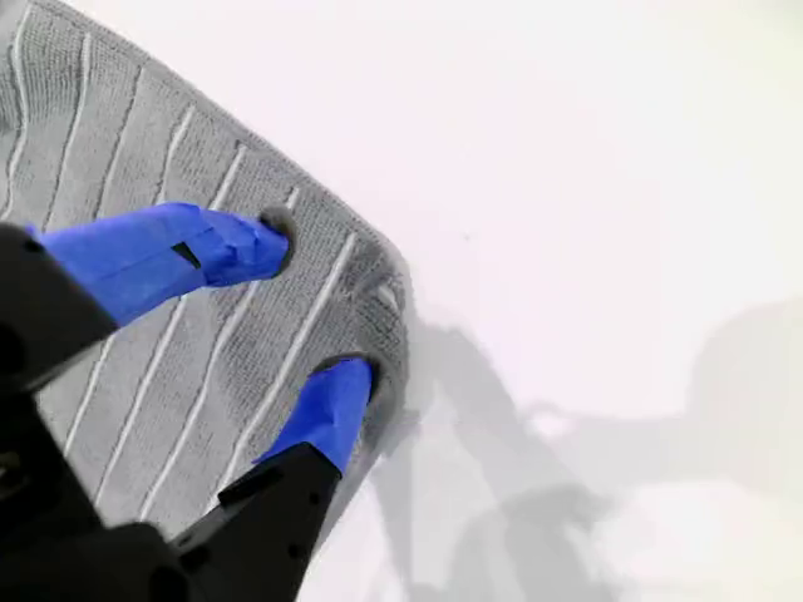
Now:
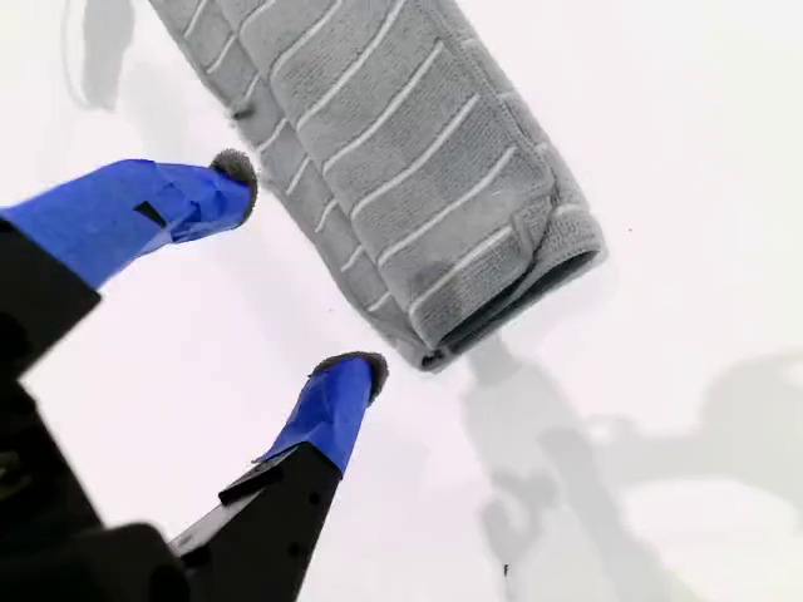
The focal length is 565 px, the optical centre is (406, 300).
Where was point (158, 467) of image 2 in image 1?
out of view
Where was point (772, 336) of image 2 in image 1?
out of view
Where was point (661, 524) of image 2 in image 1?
out of view
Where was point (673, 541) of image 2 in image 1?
out of view
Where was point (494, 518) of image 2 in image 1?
out of view
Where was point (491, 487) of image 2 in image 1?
out of view
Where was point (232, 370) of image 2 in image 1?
out of view
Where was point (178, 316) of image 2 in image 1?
out of view
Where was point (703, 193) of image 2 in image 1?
out of view
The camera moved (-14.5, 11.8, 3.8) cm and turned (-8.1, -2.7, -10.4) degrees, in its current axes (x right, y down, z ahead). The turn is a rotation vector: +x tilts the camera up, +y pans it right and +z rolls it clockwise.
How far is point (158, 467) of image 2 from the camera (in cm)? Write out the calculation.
Same point in image 1: out of view, so can't triangulate
Depth by eye ≈ 33.3 cm
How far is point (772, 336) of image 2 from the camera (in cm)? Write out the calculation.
Same point in image 1: out of view, so can't triangulate
Depth by eye ≈ 19.0 cm
